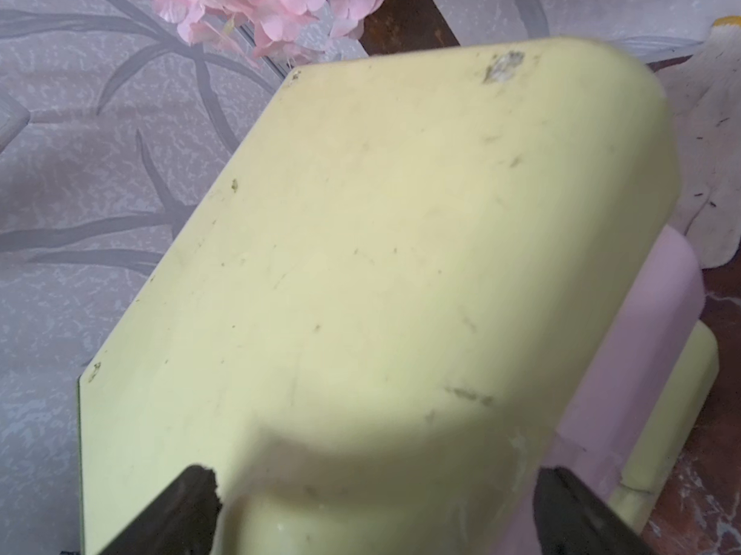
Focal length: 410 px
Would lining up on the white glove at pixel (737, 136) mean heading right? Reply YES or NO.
YES
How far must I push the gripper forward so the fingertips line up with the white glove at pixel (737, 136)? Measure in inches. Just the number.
9.2
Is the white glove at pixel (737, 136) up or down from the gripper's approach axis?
up
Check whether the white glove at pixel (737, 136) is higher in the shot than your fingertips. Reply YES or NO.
YES
